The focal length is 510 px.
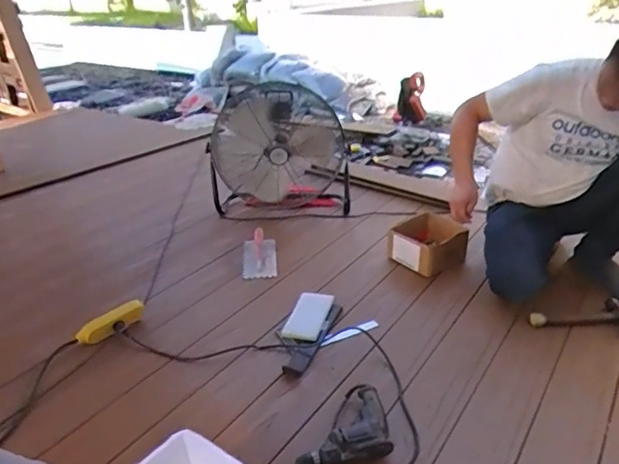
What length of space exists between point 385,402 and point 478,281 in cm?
64.1

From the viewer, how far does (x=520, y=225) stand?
164.0 centimetres

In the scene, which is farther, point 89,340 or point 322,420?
point 89,340

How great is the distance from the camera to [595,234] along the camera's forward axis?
63.15 inches

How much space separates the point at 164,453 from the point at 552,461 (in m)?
0.79

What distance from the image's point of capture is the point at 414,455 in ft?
3.51

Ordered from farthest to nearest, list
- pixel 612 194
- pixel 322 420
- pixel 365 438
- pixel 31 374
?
pixel 612 194, pixel 31 374, pixel 322 420, pixel 365 438

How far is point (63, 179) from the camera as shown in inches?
98.65

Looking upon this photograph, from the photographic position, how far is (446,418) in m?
1.16

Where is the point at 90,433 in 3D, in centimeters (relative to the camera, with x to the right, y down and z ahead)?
(-49.1, 45.2, 113.5)

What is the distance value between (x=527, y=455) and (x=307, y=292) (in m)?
0.77

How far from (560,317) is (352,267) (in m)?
0.67

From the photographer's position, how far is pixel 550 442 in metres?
1.10

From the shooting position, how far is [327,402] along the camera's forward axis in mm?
1215

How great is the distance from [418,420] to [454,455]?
0.11 meters

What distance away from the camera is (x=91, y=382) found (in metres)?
1.29

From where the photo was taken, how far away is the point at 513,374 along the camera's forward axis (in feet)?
4.24

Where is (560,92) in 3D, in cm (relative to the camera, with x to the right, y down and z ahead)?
(70.7, -39.2, 142.4)

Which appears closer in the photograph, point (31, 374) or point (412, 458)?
point (412, 458)

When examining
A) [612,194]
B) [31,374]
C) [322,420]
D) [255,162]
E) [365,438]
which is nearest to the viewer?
[365,438]

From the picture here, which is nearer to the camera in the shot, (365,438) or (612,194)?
(365,438)

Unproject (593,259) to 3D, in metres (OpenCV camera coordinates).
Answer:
(0.934, 0.091, 1.661)

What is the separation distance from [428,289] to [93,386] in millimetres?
1016
